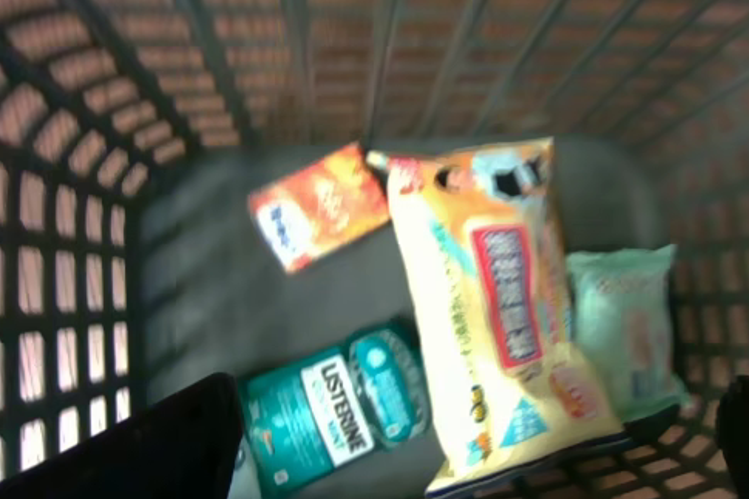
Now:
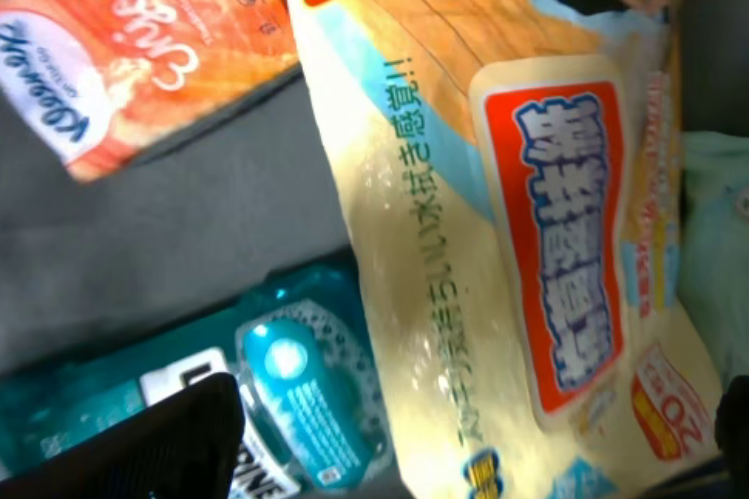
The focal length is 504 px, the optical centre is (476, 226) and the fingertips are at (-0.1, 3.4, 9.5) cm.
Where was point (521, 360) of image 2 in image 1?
[490, 341]
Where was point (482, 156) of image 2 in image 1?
[470, 253]
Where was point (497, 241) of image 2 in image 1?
[478, 287]
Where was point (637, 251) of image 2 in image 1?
[546, 306]
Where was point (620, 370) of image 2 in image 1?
[542, 364]
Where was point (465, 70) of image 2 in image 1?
[462, 219]
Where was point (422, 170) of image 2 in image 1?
[447, 256]
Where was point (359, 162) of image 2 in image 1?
[419, 252]
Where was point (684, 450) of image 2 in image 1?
[583, 413]
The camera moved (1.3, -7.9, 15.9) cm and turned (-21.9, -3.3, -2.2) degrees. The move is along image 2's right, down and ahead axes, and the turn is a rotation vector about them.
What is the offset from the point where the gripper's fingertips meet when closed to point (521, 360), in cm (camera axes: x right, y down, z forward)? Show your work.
Match in image 1: (490, 341)
Lens distortion: small
With the camera's turn undone = (490, 341) rotated by (21.9, 3.3, 2.2) degrees = (518, 147)
Disparity in y = 147 - 360 = -213 px
Pixels from centre = 147 - 226 = -79 px
Depth = (focal length * move down - pixels from centre * move ahead) / disparity = (504 * (-7.9) - (-79) * 15.9) / (-213) = (-3981.6 - (-1256.1)) / (-213) = -2725.5 / (-213) = 12.8 cm
Right of the camera = (x - centre x) * depth / focal length = (521 - 476) * 12.8 / 504 = 1.1 cm
Down from the camera = (y - centre y) * depth / focal length = (360 - 226) * 12.8 / 504 = 3.4 cm
From the fingertips = (right, down, depth) - fingertips = (1.1, 3.4, 12.8) - (-0.1, 3.4, 9.5) = (1.2, 0.0, 3.3) cm
Is that point where the fingertips would close? no
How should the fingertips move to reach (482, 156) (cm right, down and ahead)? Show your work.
Match in image 1: (470, 253)
Lens distortion: small
With the camera's turn undone = (470, 253) rotated by (21.9, 3.3, 2.2) degrees = (503, 54)
Disparity in y = 54 - 156 = -102 px
Pixels from centre = 54 - 226 = -172 px
Depth = (focal length * move down - pixels from centre * move ahead) / disparity = (504 * (-7.9) - (-172) * 15.9) / (-102) = (-3981.6 - (-2734.8)) / (-102) = -1246.8 / (-102) = 12.2 cm
Right of the camera = (x - centre x) * depth / focal length = (482 - 476) * 12.2 / 504 = 0.1 cm
Down from the camera = (y - centre y) * depth / focal length = (156 - 226) * 12.2 / 504 = -1.7 cm
From the fingertips = (right, down, depth) - fingertips = (0.1, -1.7, 12.2) - (-0.1, 3.4, 9.5) = (0.2, -5.1, 2.7) cm
Is that point where the fingertips would close? no
